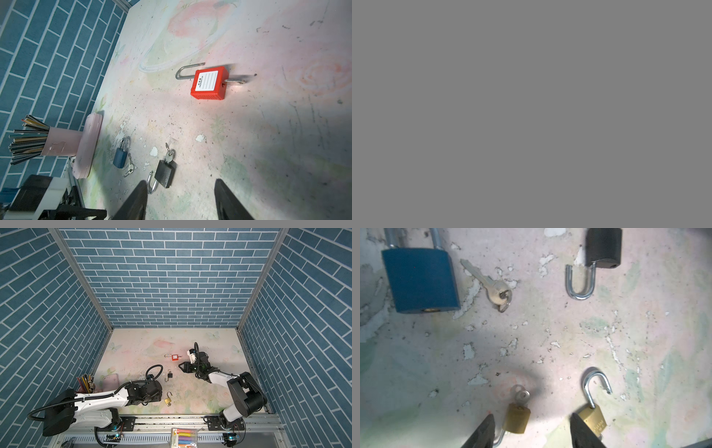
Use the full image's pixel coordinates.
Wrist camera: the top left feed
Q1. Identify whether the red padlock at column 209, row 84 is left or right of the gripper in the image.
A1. right

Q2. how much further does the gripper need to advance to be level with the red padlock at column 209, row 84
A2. 108 millimetres

